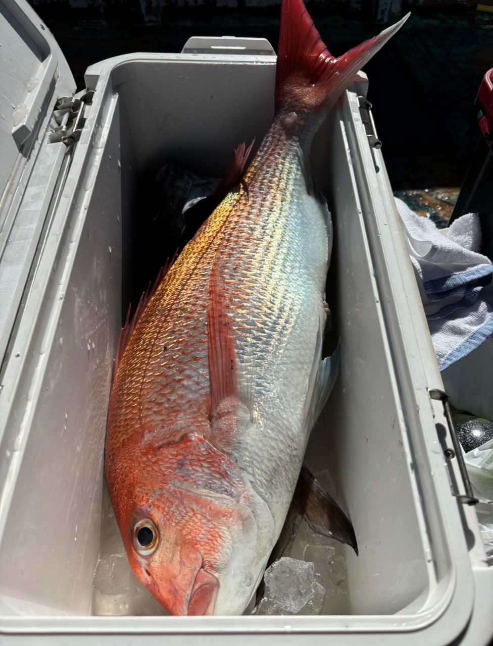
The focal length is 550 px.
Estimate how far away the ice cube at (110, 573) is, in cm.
45.5
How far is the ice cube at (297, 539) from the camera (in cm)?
48.5
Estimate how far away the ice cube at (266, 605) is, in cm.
44.0
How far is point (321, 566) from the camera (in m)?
0.478
